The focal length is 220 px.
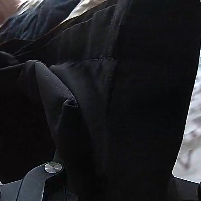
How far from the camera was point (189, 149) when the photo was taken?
0.396m

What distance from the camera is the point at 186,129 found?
433mm

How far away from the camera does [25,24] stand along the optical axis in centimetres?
111.1

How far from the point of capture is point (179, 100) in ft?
0.270

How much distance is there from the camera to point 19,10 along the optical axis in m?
1.450

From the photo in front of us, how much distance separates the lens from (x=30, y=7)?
1.424 metres
